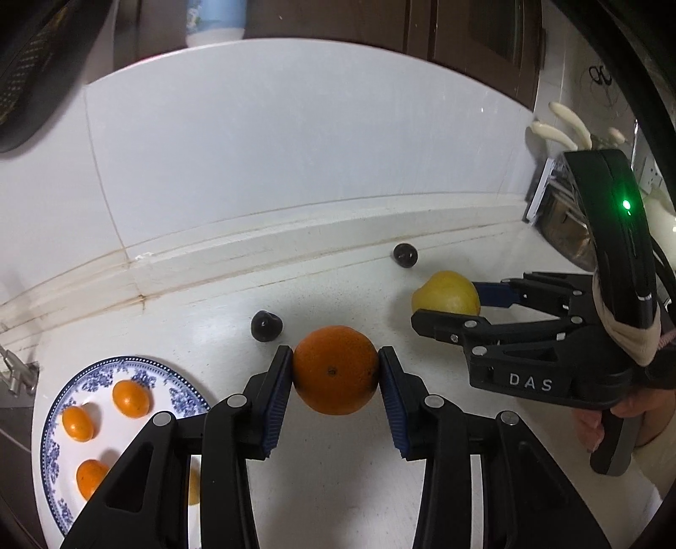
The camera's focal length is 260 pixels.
Query: Quick one: depth of the yellow fruit located at (x=447, y=292)?
Result: 16.6 centimeters
Query: Which sits closer to the camera, point (x=358, y=99) or point (x=453, y=145), in this frame?
Result: point (x=358, y=99)
Query: how far between point (x=264, y=300) and point (x=453, y=145)
Result: 31.9 centimeters
Query: Of the two, point (x=496, y=143) and point (x=264, y=300), which is closest to the camera?
Result: point (x=264, y=300)
Query: From point (x=433, y=160), how far is the yellow fruit located at (x=447, y=292)?
Result: 22.8 centimeters
Query: Checking: how far is point (x=134, y=156) from my camera right now?
Result: 16.1 centimeters
Query: How far away from the viewer does point (x=364, y=354) sit?
Result: 10.4 centimeters
